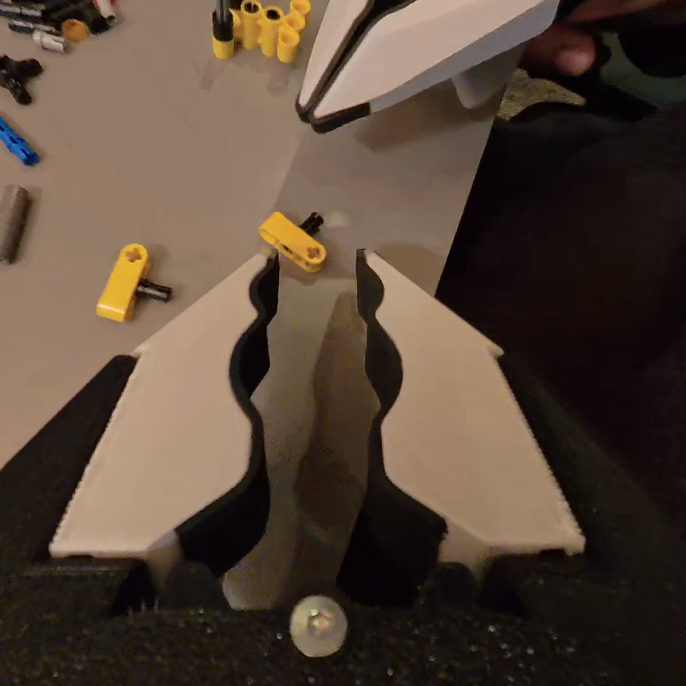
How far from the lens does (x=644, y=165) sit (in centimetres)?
19.4

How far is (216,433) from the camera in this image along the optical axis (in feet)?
0.26

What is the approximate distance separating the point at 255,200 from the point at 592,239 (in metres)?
0.12

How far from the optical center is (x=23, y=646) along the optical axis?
0.06 metres

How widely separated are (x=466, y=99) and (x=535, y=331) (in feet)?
0.26

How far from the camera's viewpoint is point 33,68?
16.0cm

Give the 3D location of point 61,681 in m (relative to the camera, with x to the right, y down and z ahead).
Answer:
(-0.027, 0.032, 0.049)

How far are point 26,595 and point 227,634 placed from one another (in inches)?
1.01

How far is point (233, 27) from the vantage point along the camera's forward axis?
17.2 centimetres

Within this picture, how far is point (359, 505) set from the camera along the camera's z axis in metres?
0.15

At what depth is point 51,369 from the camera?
0.14m

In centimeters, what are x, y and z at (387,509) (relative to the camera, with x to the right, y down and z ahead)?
(0.6, 2.4, 7.5)

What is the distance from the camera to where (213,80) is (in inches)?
6.93

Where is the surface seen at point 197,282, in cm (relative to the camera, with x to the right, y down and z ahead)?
(-4.6, -2.0, 15.6)

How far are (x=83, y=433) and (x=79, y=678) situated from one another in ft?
0.12

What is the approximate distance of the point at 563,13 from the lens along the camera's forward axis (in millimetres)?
121

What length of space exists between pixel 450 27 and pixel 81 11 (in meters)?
0.14
